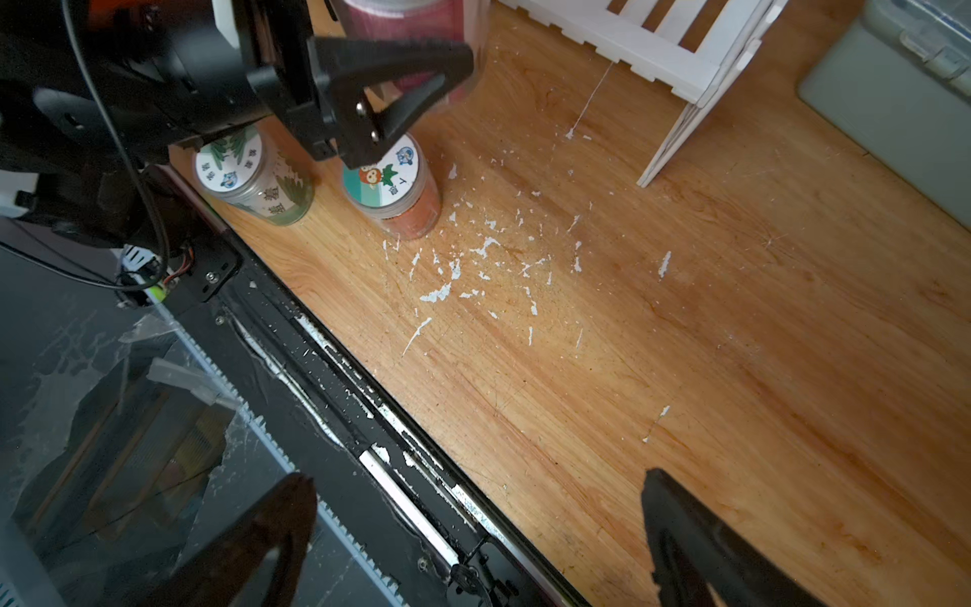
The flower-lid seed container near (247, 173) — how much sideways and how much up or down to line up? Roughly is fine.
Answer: 9 in left and 1 in up
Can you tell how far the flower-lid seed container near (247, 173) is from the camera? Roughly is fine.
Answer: 13 in
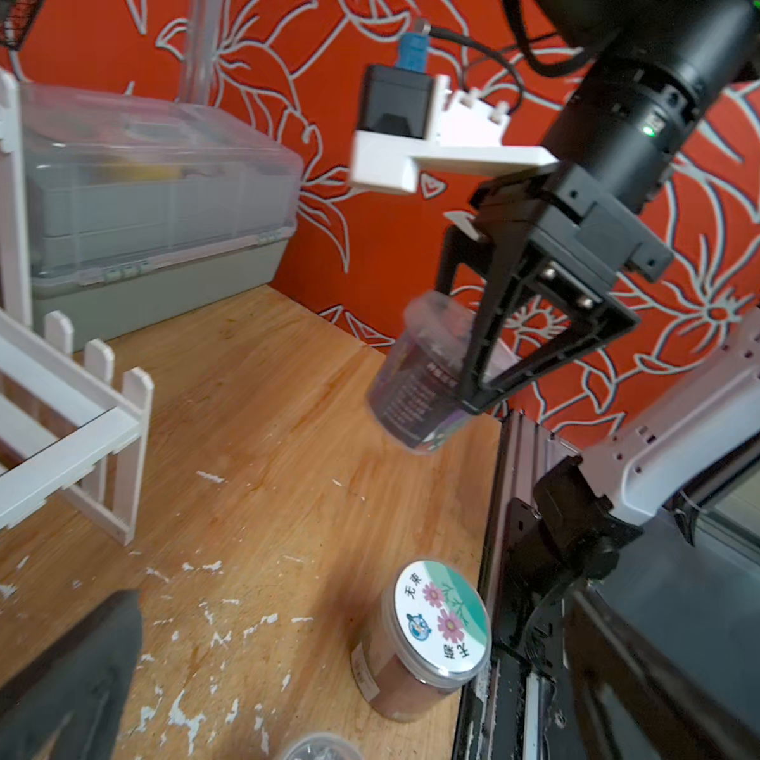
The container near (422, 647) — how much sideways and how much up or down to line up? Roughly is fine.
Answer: 2 in right and 8 in down
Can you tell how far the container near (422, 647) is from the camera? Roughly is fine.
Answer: 12 in
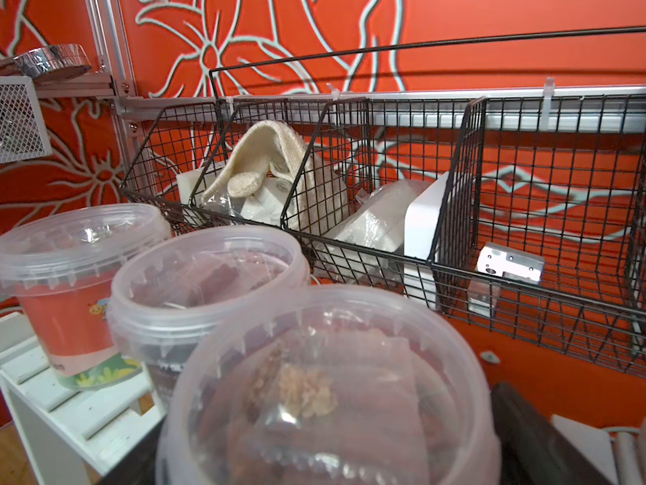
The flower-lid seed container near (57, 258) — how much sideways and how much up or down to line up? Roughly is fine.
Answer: 5 in left and 0 in up
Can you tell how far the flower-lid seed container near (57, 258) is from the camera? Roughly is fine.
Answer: 6 in
